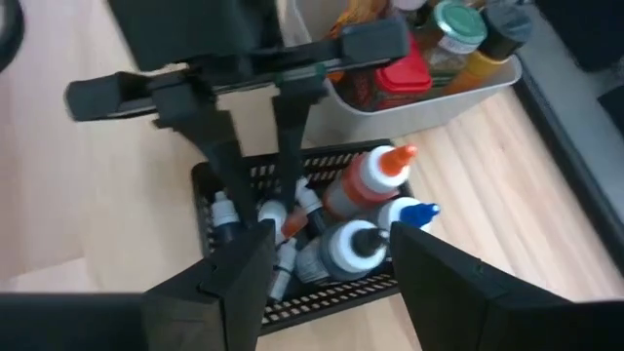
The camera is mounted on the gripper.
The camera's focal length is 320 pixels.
If y coordinates were measured upward from the bottom edge of the photo, which of the blue cap at x=420, y=211 or the orange cap at x=400, y=155 would have the larger y?
the orange cap
In standard image coordinates, where y grows downward, which of the blue cap at x=420, y=211 or the orange cap at x=400, y=155 has the smaller y value?
the orange cap
